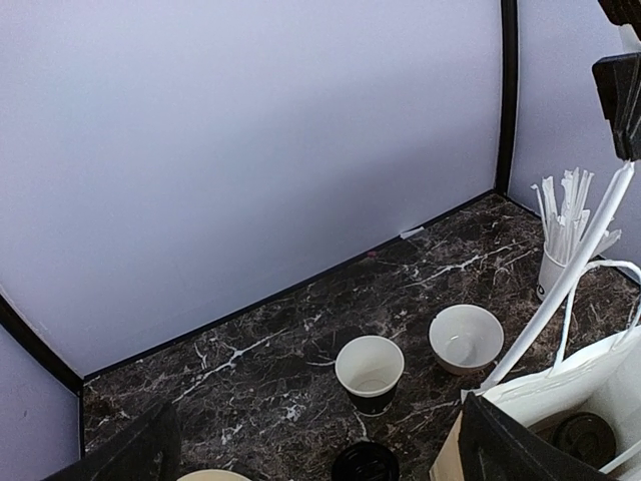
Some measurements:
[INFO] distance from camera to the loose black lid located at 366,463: 393mm
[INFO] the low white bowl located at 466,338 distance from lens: 504mm
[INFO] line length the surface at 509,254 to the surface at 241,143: 579mm
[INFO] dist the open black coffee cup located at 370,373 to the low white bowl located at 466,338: 183mm
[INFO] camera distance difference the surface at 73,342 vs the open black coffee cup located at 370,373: 118mm
